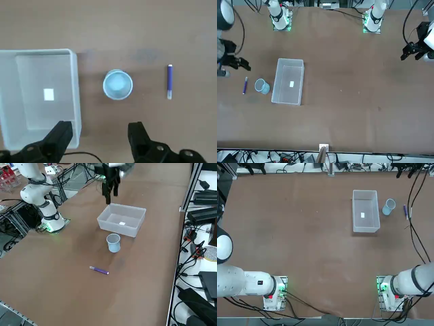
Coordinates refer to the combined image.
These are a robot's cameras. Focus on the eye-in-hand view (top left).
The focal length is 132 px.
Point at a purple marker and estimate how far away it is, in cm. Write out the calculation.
Location: (169, 81)
Edges: (169, 99), (170, 64)
Size in pixels = sqrt((170 - 169)^2 + (99 - 64)^2) = 35 px
Actual size ≈ 13.5 cm
Distance from the camera = focal length * actual size / size in pixels = 132 * 13.5 / 35 = 50.9 cm
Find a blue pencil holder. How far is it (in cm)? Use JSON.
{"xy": [117, 84], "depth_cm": 49.2}
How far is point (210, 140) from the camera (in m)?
0.555
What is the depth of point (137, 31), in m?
0.462
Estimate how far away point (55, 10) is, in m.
0.443
